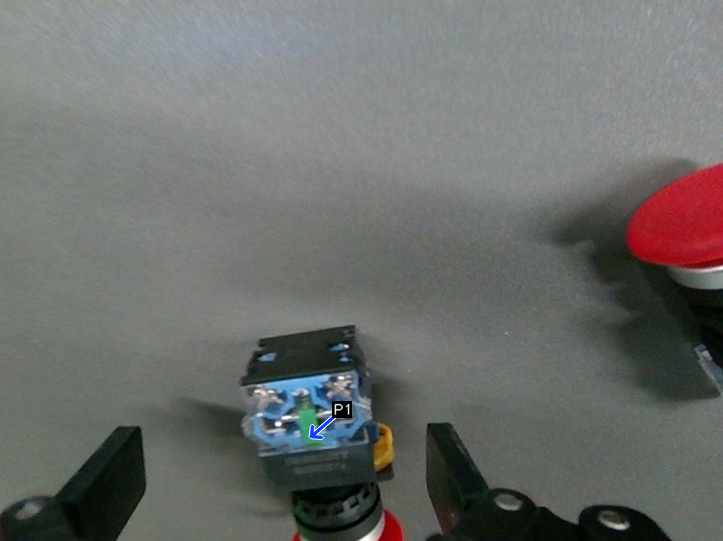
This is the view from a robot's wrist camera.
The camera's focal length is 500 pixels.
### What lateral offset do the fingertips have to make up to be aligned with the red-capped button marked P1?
Just about 0.3 inches to the right.

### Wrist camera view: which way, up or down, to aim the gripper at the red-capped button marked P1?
Up, in the image.

